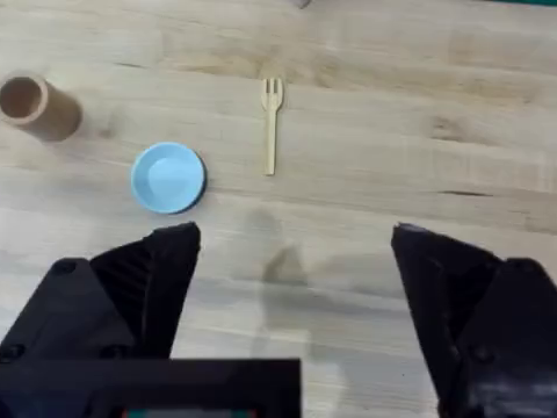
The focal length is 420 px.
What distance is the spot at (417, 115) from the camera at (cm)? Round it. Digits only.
47
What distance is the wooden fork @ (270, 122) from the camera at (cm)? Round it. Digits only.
47
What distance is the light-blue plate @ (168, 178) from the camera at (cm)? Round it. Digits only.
47
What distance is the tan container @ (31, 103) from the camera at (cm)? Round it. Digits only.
47
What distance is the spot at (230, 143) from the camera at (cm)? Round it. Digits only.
48
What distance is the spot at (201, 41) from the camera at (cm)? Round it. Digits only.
49
